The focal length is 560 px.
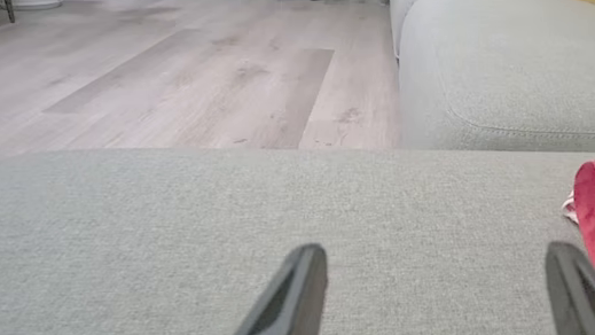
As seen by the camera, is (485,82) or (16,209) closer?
(16,209)

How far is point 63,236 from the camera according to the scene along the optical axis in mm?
335

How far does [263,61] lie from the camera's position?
7.069ft

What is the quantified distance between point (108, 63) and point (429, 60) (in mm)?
1491

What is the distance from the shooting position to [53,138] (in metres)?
1.495

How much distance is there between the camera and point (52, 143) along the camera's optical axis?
1464 millimetres

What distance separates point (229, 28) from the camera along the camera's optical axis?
8.809 ft

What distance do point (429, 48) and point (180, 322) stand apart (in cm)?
82.3

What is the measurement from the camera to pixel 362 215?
334mm

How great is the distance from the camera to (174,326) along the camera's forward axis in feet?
0.830

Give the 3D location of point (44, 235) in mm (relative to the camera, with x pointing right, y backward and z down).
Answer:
(-134, -337, 38)

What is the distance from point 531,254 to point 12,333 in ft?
0.798

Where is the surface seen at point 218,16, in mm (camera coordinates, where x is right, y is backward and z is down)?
(-359, -2934, -723)

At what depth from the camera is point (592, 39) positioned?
0.864m

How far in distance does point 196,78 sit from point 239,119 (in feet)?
1.425

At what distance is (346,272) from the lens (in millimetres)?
279

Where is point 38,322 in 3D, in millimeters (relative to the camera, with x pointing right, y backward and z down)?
(-109, -264, 67)

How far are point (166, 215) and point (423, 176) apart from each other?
0.168 m

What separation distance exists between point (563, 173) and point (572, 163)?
32mm
